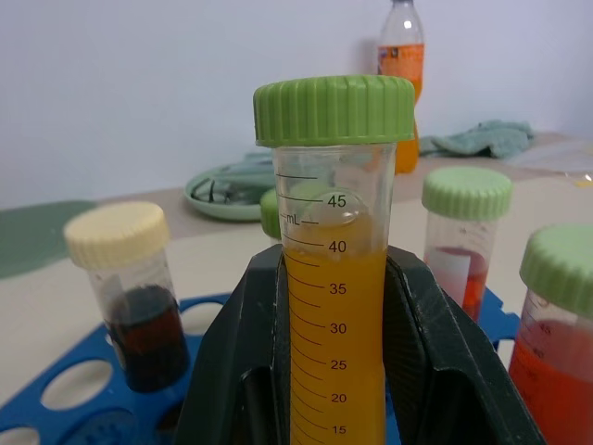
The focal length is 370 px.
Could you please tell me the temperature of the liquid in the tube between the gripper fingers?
Sorry, the photo can't show that.

Which of the two, the spot at pixel (117, 400) or the spot at pixel (188, 344), is further from the camera?
the spot at pixel (188, 344)

Is the yellow-orange test tube near (333, 307) less than 4 cm out from the lens?
nope

How far back from the lens is the cream cap near (117, 235)? Answer in centimeters.
13.7 cm

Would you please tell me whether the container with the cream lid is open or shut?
It is shut, with its lid on.

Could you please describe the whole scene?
Black gripper fingers are around a clear, graduated tube of liquid in the foreground. Behind it, other capped tubes with dark or red liquid stand around a blue rack on a pale table. A bottle of orange drink and some greenish cloth-like items are in the background.

Is the spot at pixel (475, 346) further away from the camera than the spot at pixel (100, 238)?
nope

